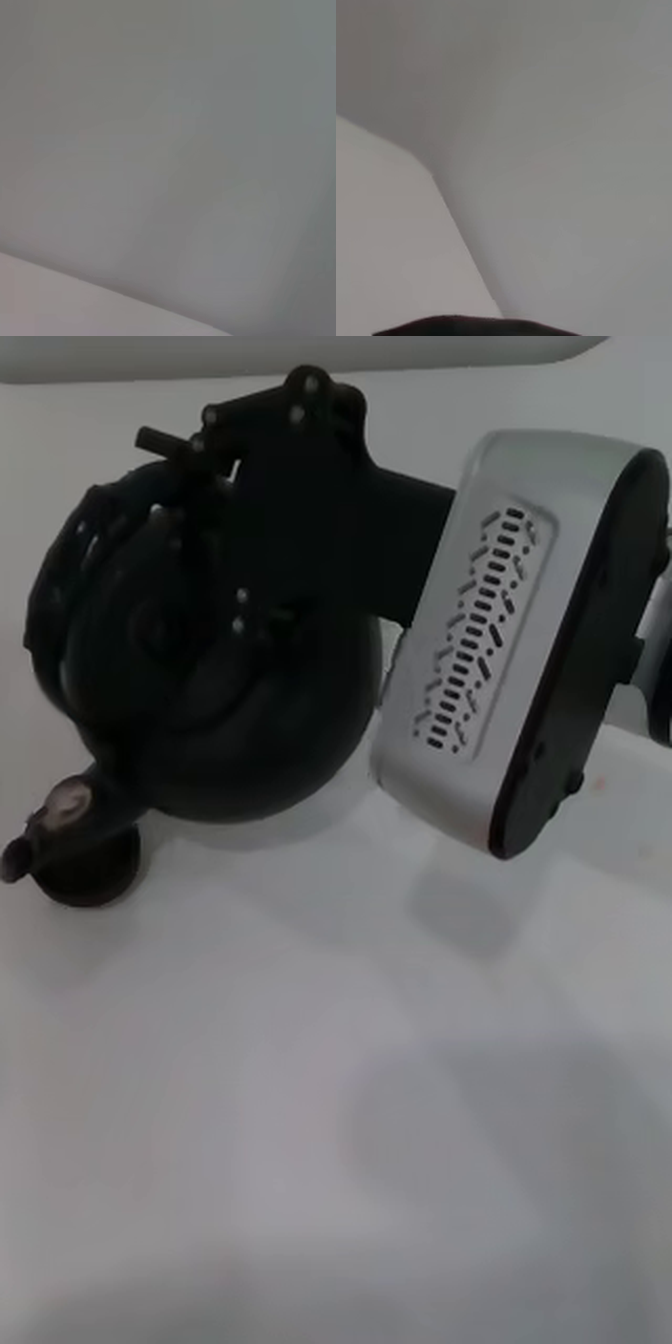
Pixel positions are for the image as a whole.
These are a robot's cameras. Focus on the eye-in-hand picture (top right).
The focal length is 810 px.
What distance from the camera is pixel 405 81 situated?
874 millimetres

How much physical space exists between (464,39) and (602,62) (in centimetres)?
20.5

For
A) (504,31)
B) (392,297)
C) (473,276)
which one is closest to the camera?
(392,297)

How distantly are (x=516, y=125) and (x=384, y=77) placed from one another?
251 millimetres

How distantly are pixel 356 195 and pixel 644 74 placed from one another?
238mm

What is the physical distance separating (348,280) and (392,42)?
1.561ft

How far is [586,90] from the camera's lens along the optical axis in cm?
66.8

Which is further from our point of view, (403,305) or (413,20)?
(413,20)

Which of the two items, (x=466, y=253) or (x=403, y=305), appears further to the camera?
(x=466, y=253)

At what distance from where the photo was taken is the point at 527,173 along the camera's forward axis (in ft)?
2.233

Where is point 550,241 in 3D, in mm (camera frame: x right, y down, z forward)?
(36, 56, 633)

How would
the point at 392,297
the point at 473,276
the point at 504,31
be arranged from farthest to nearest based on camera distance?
the point at 504,31 > the point at 473,276 > the point at 392,297

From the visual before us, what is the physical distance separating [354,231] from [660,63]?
10.30 inches

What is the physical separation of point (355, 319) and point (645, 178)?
23.4 cm

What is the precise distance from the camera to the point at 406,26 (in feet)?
3.010

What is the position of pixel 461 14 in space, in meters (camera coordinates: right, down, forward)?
(-0.045, -0.162, 0.846)

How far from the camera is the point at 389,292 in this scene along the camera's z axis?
0.525 metres

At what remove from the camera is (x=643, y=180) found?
0.590 metres

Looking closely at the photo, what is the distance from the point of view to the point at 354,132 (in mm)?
691

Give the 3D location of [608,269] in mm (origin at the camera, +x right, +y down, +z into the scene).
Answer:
(74, 72, 584)

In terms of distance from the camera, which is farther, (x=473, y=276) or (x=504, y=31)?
(x=504, y=31)

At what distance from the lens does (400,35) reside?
0.920 meters

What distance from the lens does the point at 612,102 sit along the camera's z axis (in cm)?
64.2
